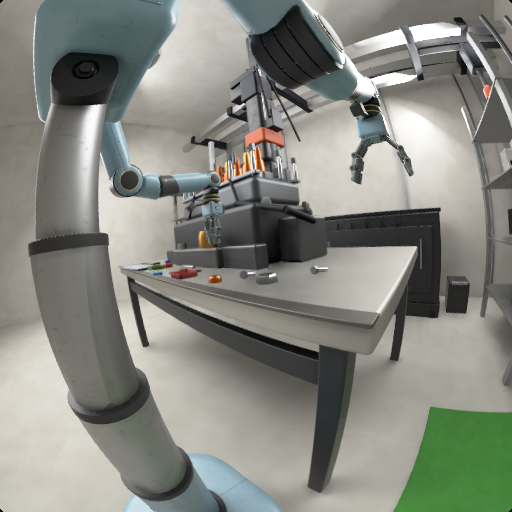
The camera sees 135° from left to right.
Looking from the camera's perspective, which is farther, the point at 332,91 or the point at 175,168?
the point at 175,168

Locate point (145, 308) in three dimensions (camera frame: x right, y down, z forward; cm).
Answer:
(-185.5, 88.1, 324.3)

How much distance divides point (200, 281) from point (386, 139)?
2.411ft

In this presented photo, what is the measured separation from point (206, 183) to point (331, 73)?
592 millimetres

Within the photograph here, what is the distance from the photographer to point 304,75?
0.590 feet

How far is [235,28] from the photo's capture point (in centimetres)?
171.8

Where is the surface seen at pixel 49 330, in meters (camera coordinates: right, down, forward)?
(-0.247, 0.089, 0.164)

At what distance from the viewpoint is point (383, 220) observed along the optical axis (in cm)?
205.8

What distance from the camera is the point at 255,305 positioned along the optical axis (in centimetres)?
45.7

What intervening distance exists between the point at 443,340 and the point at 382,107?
3.173 metres

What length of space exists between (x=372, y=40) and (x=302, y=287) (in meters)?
2.750

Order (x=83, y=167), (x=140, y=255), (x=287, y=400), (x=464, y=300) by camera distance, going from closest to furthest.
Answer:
1. (x=83, y=167)
2. (x=287, y=400)
3. (x=464, y=300)
4. (x=140, y=255)

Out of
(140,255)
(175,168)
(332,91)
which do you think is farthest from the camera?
(175,168)

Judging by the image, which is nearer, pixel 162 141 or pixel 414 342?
pixel 414 342

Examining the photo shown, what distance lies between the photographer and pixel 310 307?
393 mm

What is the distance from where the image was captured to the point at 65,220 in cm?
17.8

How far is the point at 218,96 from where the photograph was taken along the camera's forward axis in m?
3.404

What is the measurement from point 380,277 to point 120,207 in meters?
4.505

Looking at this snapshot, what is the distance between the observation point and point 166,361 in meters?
1.641

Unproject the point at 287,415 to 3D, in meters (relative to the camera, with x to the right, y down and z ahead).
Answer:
(0.177, 0.898, 0.982)

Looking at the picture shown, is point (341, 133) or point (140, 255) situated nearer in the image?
point (341, 133)

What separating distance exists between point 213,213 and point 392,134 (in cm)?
309.3

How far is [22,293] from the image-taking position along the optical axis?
221.5cm
